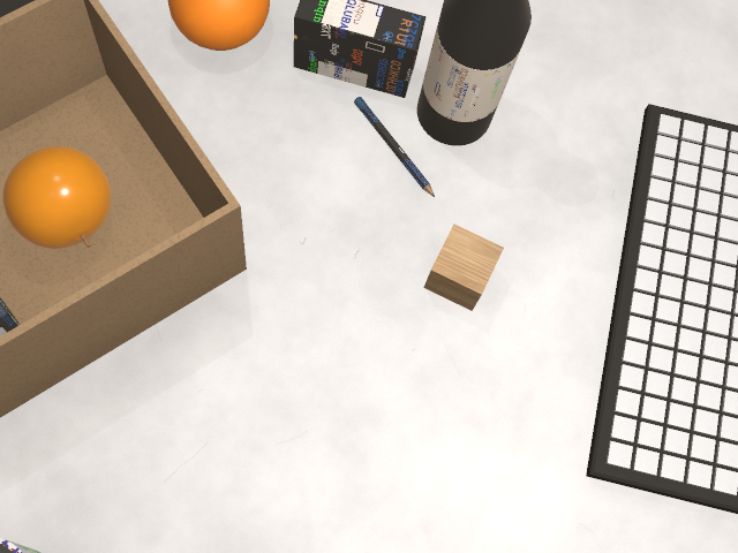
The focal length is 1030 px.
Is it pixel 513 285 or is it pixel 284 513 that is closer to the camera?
pixel 284 513

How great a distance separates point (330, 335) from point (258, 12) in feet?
0.824

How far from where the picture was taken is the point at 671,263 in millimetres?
773

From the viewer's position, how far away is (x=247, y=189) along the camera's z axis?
2.570 ft

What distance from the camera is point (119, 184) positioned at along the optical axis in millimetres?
773

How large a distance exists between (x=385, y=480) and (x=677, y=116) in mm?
368

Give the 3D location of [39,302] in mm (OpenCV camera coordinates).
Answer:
(-237, 19, 738)

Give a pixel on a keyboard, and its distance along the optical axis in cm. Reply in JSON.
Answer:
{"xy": [702, 315], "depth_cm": 76.1}

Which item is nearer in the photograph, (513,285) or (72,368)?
(72,368)

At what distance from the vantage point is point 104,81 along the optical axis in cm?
80.0

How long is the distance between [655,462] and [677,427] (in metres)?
0.032

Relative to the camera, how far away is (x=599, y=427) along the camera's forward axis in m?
0.731

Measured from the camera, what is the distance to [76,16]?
2.357ft

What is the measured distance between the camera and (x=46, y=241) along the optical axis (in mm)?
709

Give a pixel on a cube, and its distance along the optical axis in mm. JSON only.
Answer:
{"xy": [462, 267], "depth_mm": 733}

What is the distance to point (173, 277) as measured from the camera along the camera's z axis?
68.4 cm

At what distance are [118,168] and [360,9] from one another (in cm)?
21.7

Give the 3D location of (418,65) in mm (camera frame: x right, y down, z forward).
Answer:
(39, -170, 831)
